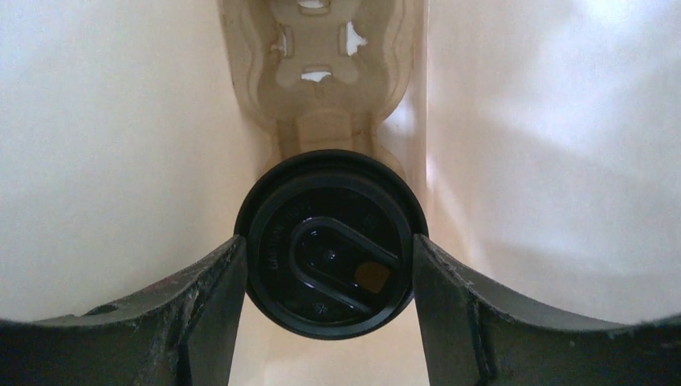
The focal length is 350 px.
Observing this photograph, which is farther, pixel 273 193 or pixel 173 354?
pixel 273 193

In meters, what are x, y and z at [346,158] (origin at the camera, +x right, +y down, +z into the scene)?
(0.002, -0.014, 0.134)

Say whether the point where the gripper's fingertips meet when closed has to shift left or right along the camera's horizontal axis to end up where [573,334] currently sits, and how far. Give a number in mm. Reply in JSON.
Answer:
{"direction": "right", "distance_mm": 37}

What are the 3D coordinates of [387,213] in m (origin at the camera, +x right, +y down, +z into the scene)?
(0.018, 0.007, 0.134)

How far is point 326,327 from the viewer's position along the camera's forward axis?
149mm

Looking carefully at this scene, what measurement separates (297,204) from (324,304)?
48 millimetres

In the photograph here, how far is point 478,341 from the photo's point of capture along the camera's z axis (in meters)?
0.08

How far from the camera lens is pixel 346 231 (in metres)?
0.14

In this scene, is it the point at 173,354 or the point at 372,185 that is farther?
the point at 372,185

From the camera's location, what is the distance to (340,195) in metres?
0.13

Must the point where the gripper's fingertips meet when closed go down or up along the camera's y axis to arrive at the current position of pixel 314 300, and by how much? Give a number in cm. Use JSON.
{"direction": "down", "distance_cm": 2.4}

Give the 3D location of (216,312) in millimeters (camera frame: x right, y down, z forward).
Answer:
(-38, 35, 105)

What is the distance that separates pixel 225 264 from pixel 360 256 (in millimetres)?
53

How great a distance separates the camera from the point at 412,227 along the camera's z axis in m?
0.14

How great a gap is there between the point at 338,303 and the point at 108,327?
103mm

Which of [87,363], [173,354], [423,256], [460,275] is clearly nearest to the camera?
[87,363]

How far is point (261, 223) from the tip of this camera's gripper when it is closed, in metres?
0.03

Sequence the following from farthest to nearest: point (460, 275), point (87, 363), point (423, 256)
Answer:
point (423, 256)
point (460, 275)
point (87, 363)

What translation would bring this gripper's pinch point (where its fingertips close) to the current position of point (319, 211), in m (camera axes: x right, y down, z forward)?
(-0.004, -0.014, -0.016)

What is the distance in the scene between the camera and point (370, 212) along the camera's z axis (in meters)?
0.14

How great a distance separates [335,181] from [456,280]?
0.06 meters

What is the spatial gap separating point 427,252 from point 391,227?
0.02 m

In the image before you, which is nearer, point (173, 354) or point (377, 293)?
point (173, 354)

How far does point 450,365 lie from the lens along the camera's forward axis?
0.10 metres

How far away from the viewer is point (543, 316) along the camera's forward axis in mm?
70

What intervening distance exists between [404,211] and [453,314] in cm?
4.9

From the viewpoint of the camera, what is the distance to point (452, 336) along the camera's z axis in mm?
99
